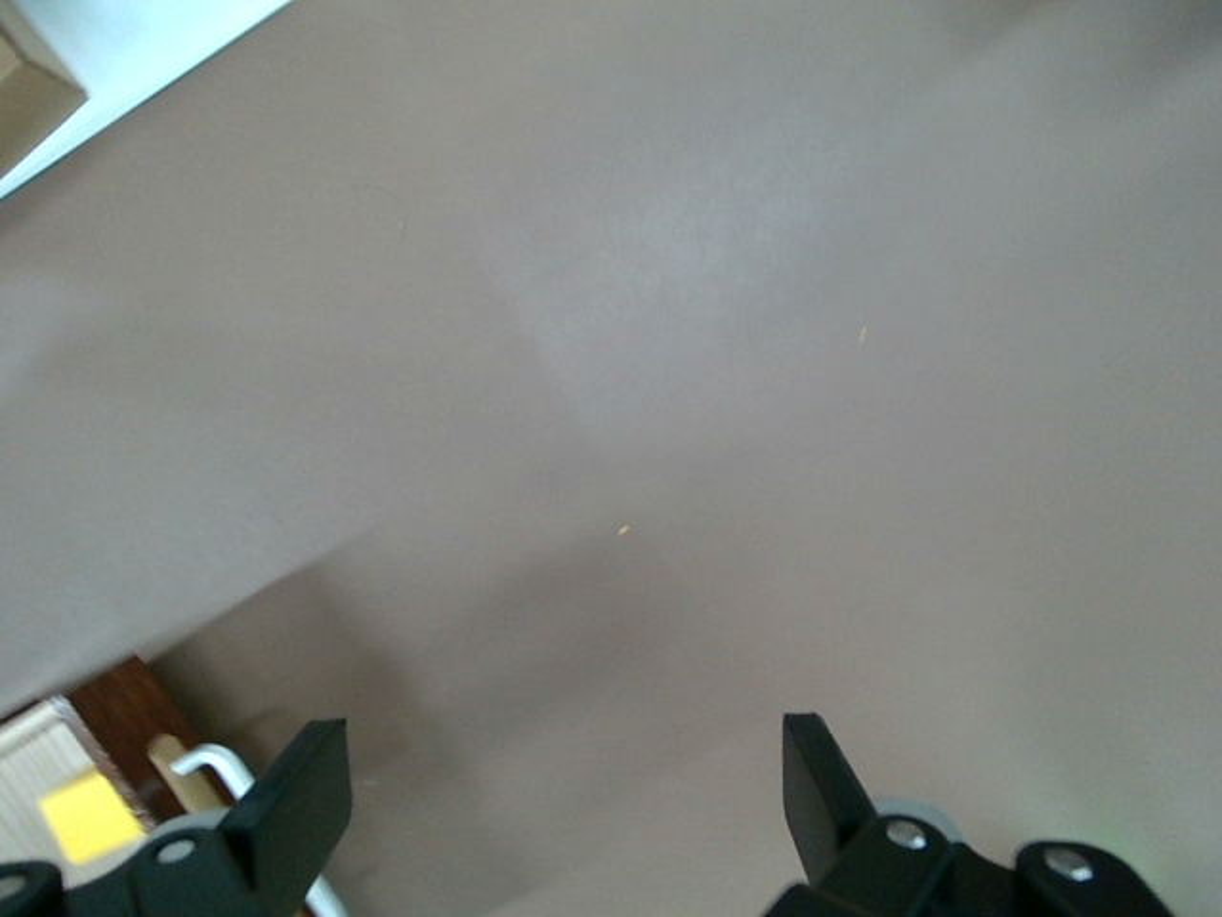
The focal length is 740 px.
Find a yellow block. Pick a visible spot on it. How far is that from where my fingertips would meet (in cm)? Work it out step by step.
Where the fingertips would meet: at (567, 730), depth ≈ 16.4 cm
Yellow block: at (86, 812), depth ≈ 47.0 cm
Forward = object depth − fingertip depth = 47.0 − 16.4 = 30.6 cm
Right of the fingertips ≈ -32.9 cm
Down from the fingertips ≈ 16.6 cm
Total distance = √(forward² + right² + down²) = √(30.6² + (-32.9)² + 16.6²) = 47.9 cm
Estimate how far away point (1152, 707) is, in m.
0.620
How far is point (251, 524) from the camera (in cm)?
60.9
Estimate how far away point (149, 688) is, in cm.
52.5
